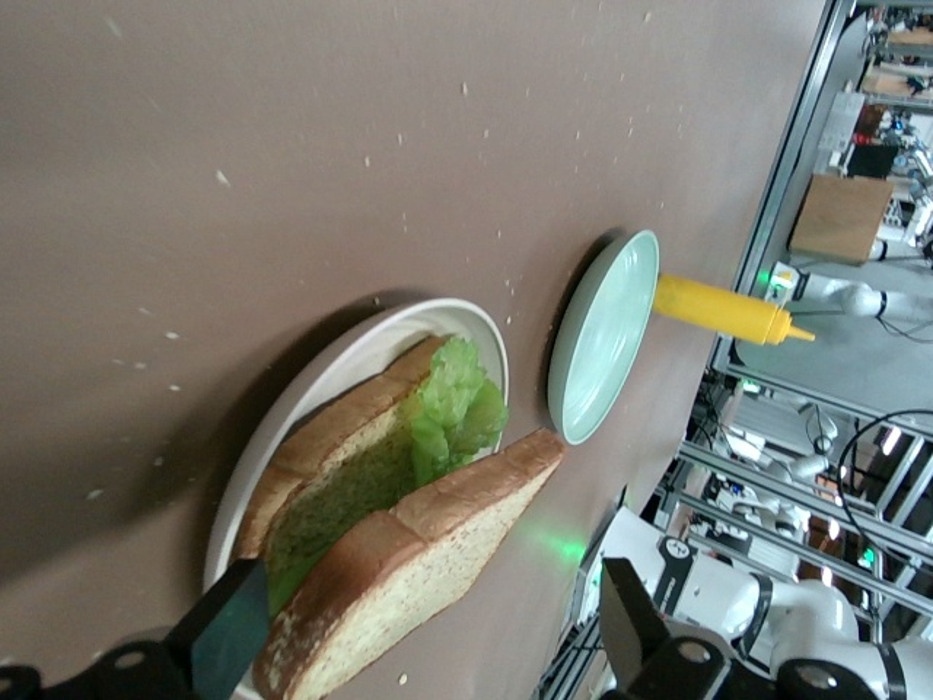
[INFO] end effector lateral offset to the round pale beige plate at column 314, row 382: 4.7 centimetres left
[INFO] Gripper-view vertical move to the round pale beige plate at column 314, row 382: up
[INFO] depth reading for the round pale beige plate at column 314, row 382: 20.7 centimetres
